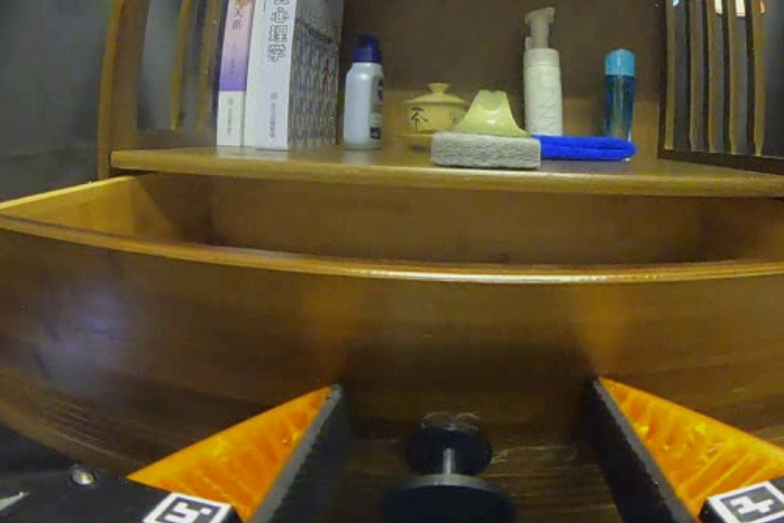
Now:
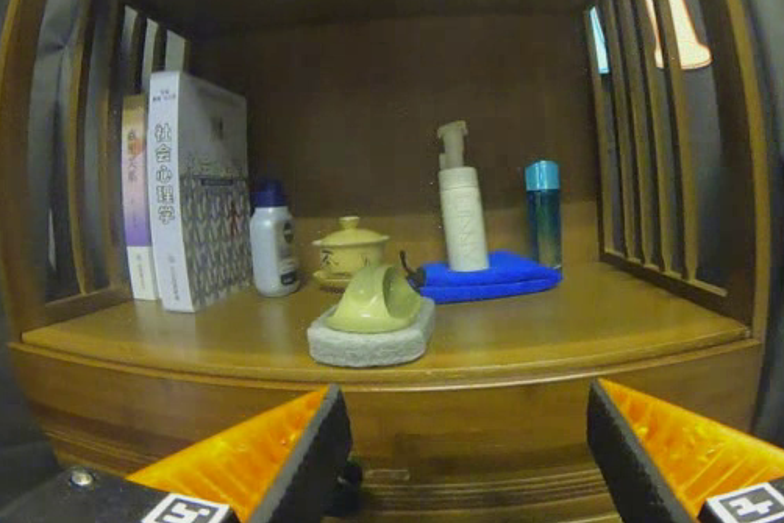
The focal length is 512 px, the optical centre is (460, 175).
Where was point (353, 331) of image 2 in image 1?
[483, 133]
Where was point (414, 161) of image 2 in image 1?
[497, 46]
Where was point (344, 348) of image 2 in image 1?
[473, 147]
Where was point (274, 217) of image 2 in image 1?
[370, 72]
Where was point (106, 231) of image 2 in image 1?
[202, 78]
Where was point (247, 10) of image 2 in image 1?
out of view
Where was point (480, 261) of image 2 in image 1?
[556, 132]
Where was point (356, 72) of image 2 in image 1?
out of view
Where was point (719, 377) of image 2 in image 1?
out of view
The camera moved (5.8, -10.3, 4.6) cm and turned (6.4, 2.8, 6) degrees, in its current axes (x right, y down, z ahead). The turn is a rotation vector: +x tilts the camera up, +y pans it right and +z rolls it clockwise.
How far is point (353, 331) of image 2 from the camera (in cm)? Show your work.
In image 1: (483, 133)
Lens distortion: too large to triangulate
Depth by eye ~ 30.0 cm
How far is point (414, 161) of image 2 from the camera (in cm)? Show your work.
In image 1: (497, 46)
Lens distortion: too large to triangulate
Depth by eye ~ 64.8 cm
